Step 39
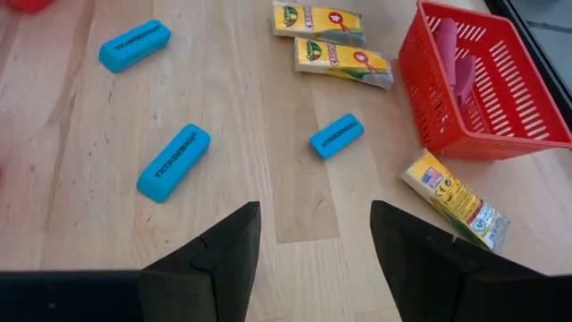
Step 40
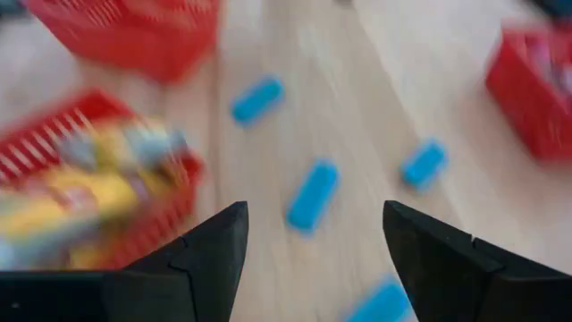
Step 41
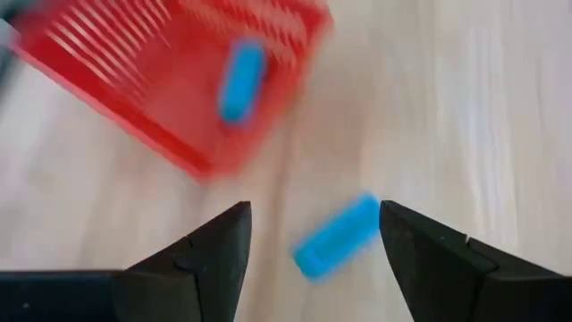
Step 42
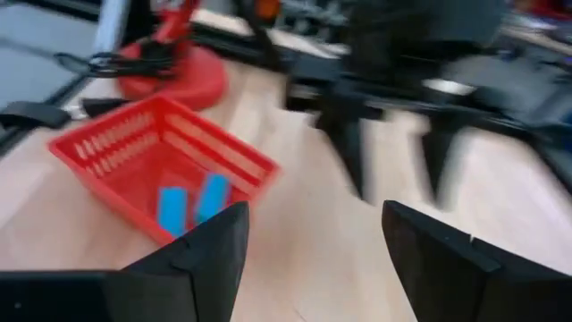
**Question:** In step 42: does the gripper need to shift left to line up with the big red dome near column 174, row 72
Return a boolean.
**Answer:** true

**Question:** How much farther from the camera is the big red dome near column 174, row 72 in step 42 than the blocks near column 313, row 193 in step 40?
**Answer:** 13.5 cm

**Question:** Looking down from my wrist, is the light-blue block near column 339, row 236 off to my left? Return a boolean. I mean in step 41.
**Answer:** false

